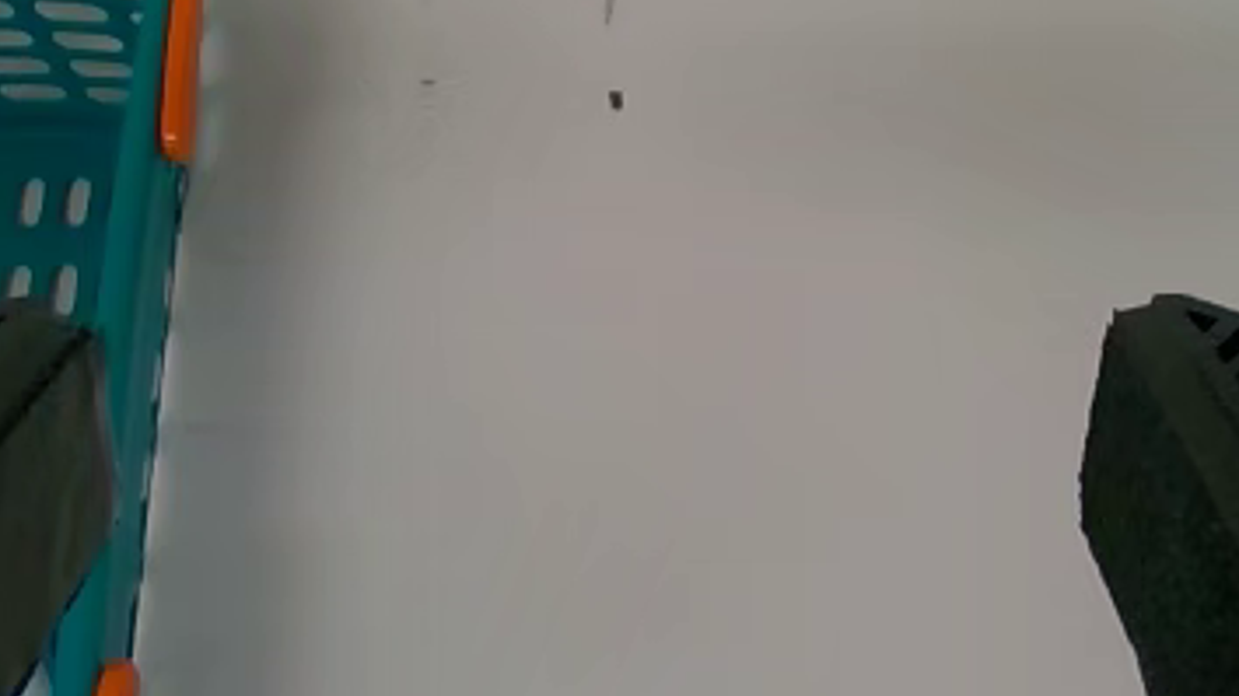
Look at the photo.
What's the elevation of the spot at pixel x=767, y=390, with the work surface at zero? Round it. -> Approx. 0cm.
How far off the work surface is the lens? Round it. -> Approx. 39cm.
